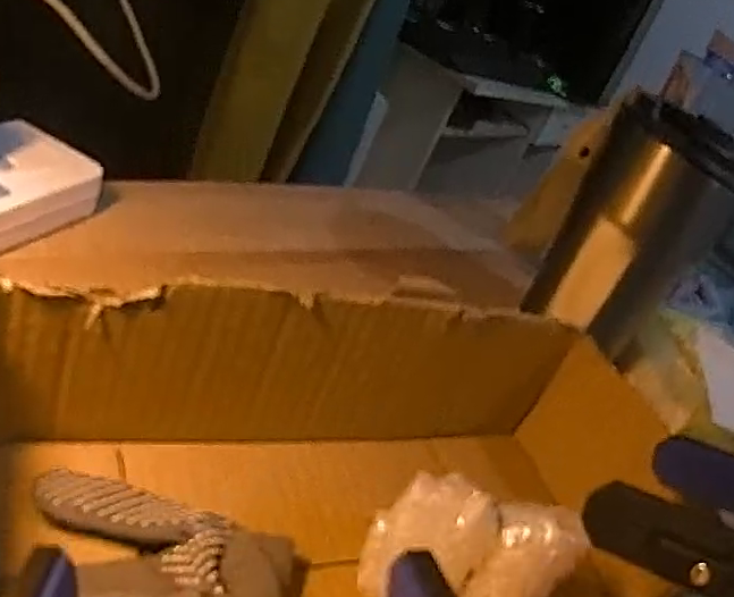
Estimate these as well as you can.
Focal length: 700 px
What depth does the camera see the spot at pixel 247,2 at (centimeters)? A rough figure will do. approx. 80 centimeters
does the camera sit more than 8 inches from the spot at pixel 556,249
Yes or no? yes
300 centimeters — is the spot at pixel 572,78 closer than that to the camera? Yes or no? yes
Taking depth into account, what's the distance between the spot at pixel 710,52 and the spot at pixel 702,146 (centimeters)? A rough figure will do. approx. 14 centimeters
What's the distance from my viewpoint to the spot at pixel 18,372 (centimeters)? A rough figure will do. approx. 19 centimeters
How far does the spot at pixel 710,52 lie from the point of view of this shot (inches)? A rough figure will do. approx. 17 inches
